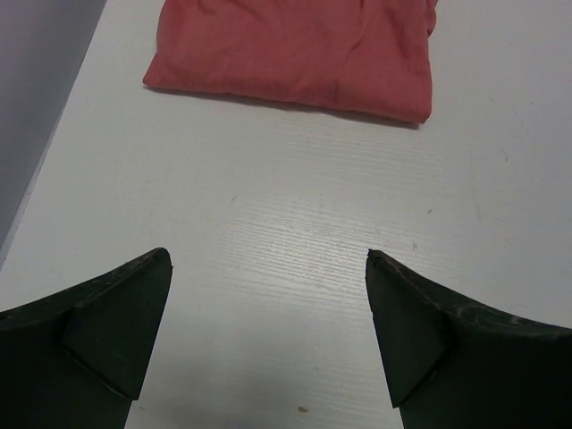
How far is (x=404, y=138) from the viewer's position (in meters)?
0.313

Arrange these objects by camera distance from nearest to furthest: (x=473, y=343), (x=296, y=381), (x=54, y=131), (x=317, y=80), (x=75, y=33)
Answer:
1. (x=473, y=343)
2. (x=296, y=381)
3. (x=317, y=80)
4. (x=54, y=131)
5. (x=75, y=33)

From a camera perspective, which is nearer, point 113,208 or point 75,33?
point 113,208

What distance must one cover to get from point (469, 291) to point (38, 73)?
41.9 cm

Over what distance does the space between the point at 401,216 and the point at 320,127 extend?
10.5 centimetres

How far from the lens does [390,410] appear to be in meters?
0.254

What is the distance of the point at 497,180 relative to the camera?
30.4cm

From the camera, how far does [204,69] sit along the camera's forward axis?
297 mm

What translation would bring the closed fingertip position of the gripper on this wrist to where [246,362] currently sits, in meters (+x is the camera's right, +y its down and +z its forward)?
(-0.019, 0.091, 0.111)

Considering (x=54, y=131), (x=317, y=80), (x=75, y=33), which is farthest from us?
(x=75, y=33)

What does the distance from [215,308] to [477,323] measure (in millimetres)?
224

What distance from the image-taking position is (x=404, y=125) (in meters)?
0.316

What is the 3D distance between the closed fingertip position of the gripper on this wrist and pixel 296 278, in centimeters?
13.4

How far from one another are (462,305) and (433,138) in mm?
263

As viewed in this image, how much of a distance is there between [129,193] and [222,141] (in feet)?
0.295

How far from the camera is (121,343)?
0.105 meters

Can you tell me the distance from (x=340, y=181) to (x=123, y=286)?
22.5 cm

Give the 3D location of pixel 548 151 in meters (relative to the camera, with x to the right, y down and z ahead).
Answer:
(0.243, -0.060, 0.313)

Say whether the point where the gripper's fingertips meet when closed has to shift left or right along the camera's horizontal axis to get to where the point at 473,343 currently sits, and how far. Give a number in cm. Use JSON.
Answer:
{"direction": "right", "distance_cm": 4.2}

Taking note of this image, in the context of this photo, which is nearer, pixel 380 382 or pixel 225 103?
pixel 380 382

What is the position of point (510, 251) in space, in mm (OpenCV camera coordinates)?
(192, 28, 288)

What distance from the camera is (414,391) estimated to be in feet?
0.310

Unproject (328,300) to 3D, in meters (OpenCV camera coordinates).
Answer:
(0.038, 0.065, 0.274)

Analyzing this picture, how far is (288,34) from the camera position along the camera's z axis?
301 mm

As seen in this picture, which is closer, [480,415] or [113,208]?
[480,415]

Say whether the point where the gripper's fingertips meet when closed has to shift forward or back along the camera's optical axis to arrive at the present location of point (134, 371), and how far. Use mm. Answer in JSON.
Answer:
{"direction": "back", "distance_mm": 36}

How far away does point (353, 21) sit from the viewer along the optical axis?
0.299 meters
